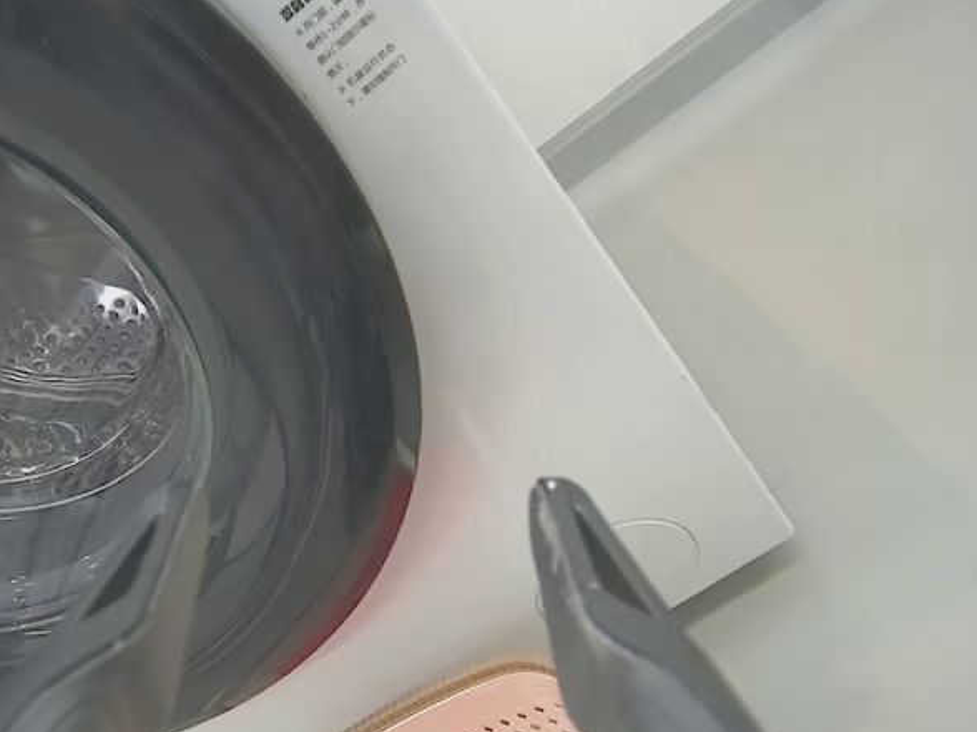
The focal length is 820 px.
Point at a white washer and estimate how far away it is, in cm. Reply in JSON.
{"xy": [555, 385], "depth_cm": 44.9}
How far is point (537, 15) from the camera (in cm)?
87.3
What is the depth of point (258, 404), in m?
0.41
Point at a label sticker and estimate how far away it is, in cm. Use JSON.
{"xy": [341, 29], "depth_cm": 32.9}
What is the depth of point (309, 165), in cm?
33.1
